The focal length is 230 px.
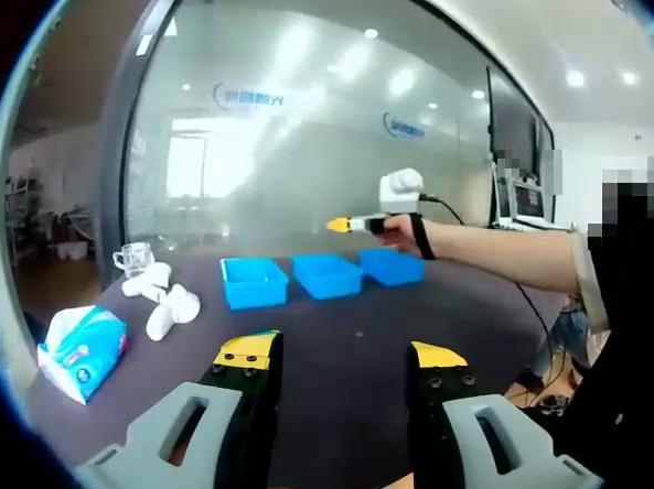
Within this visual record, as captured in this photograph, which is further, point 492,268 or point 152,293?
point 152,293

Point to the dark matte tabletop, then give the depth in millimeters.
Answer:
(347, 346), 307 millimeters

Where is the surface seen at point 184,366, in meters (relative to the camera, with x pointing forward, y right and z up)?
(0.222, -0.179, -0.151)

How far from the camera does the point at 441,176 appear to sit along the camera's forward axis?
102.5cm

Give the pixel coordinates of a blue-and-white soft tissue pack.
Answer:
(81, 351)

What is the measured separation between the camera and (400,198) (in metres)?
0.362

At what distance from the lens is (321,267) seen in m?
0.607

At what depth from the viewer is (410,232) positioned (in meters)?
0.361

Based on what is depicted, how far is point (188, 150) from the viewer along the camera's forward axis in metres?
0.586

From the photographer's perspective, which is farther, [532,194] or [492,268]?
[532,194]

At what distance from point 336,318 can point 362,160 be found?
0.639 meters

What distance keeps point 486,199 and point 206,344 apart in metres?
1.616

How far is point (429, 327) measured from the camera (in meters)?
0.350

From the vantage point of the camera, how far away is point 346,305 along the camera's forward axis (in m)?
0.437

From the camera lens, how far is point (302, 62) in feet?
2.123

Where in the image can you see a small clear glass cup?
(131,258)

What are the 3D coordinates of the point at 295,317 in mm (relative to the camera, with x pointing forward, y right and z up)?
(382, -55, -124)

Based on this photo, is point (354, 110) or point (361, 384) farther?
point (354, 110)

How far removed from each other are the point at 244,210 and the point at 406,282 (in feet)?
1.716

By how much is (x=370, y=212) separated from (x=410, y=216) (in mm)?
544
